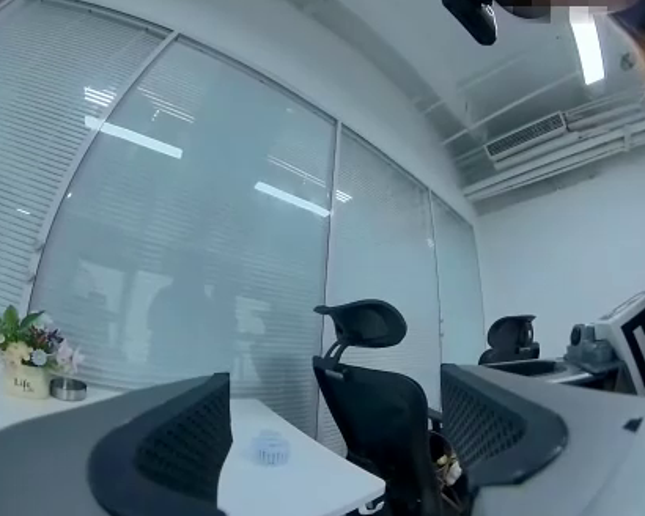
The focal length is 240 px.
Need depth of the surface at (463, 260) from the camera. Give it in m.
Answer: The depth is 2.181 m.
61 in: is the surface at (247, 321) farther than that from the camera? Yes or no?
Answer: No
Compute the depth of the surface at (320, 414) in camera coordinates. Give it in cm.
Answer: I'd say 92.5 cm.
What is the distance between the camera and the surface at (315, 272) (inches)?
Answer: I'd estimate 42.9 in.
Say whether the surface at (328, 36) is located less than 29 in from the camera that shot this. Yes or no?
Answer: No
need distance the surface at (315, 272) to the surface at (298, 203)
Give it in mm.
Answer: About 339 mm, straight-line.
